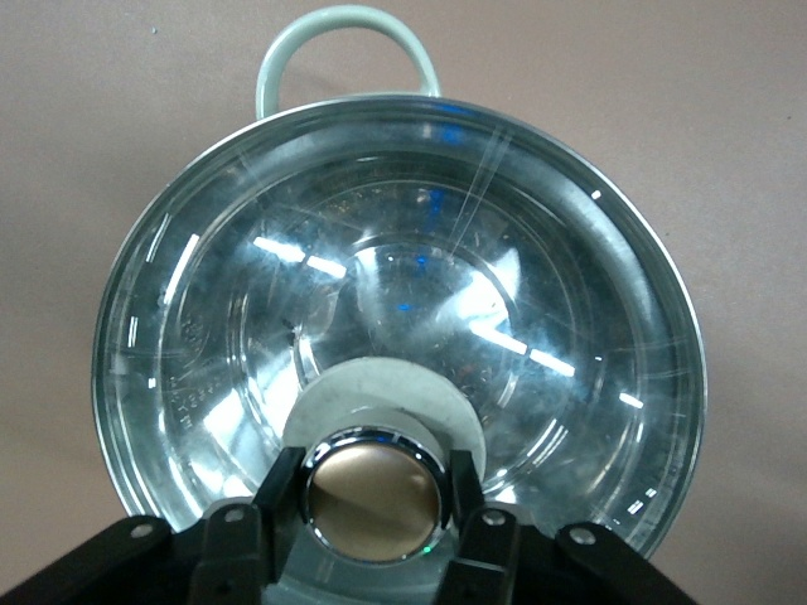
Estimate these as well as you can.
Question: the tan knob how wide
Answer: Roughly 37 millimeters.

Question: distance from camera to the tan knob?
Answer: Estimated at 137 millimeters.

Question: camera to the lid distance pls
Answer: Roughly 263 millimeters from the viewpoint.

